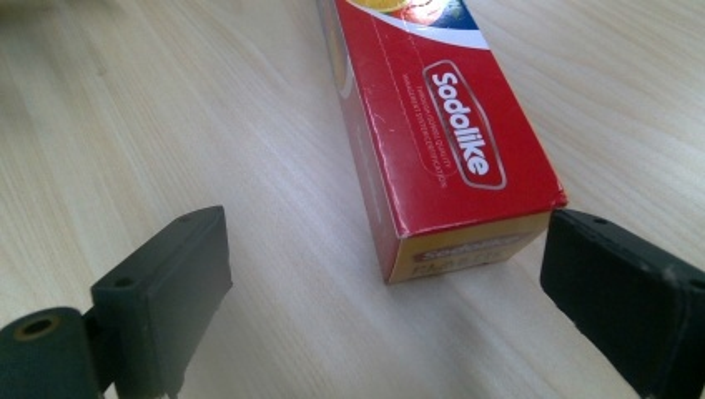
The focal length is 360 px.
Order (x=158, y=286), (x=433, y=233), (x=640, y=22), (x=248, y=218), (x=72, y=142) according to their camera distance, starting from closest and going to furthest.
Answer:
(x=158, y=286), (x=433, y=233), (x=248, y=218), (x=72, y=142), (x=640, y=22)

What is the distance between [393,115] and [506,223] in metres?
0.049

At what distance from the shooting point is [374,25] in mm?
138

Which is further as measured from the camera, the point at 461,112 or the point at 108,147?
the point at 108,147

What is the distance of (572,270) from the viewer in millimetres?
85

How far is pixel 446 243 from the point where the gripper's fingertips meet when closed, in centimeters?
2.2

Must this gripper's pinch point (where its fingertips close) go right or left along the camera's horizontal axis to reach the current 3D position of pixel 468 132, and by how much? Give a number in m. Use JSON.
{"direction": "right", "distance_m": 0.028}

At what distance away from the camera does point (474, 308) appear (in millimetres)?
143

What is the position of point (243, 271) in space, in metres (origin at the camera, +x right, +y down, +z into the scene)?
(-0.045, 0.031, 0.152)

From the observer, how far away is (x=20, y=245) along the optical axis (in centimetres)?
16.0

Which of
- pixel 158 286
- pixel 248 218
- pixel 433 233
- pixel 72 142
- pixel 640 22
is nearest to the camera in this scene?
pixel 158 286

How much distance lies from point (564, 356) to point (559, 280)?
0.064 m

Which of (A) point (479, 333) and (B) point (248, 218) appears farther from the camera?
(B) point (248, 218)

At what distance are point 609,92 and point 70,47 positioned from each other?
308mm

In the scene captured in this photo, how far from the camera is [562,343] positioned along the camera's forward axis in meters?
0.136

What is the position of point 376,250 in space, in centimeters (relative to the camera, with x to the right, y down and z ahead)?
(1.0, 2.2, 15.3)

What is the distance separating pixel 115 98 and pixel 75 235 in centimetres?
8.0

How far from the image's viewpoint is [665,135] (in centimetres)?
17.6

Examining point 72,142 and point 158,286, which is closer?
point 158,286

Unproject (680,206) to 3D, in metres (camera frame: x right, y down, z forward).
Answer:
(0.146, 0.004, 0.159)

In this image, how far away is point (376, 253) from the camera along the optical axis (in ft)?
0.503

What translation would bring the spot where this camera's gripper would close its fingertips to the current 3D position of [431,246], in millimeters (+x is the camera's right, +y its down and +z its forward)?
(16, 8, 1)

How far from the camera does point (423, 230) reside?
103 mm

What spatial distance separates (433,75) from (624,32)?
0.532ft

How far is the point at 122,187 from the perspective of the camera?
6.75 inches

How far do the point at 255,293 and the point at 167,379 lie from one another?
8.1 cm

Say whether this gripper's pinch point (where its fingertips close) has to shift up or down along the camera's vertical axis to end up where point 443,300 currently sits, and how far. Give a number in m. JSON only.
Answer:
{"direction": "down", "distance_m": 0.034}
